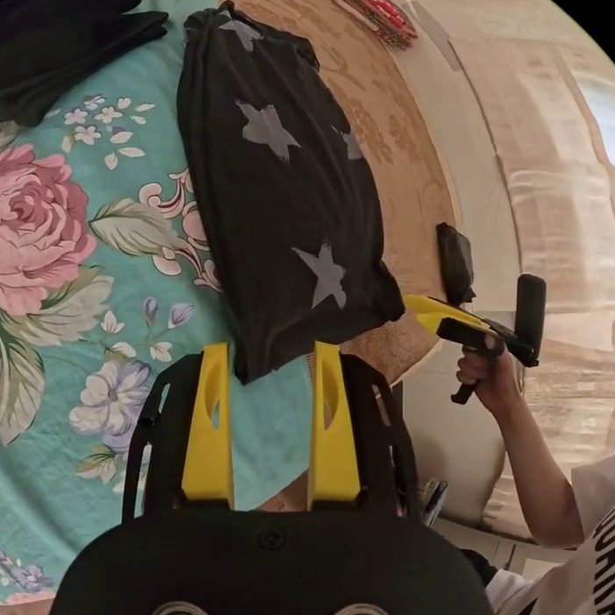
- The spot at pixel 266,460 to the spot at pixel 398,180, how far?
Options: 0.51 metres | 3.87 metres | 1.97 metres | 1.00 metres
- 0.51 metres
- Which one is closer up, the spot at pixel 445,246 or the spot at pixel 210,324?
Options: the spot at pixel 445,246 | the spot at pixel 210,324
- the spot at pixel 210,324
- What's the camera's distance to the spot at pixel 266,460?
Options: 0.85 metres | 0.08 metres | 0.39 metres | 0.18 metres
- 0.18 metres
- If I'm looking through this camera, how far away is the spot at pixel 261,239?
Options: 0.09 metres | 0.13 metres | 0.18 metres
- 0.18 metres
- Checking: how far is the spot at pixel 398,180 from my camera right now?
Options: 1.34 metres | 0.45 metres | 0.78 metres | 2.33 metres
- 0.45 metres
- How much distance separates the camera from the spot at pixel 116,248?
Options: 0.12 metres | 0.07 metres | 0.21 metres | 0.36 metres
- 0.12 metres
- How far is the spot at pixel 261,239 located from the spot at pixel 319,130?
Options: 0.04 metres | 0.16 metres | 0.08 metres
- 0.16 metres
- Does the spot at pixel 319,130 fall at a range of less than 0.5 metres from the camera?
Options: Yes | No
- Yes
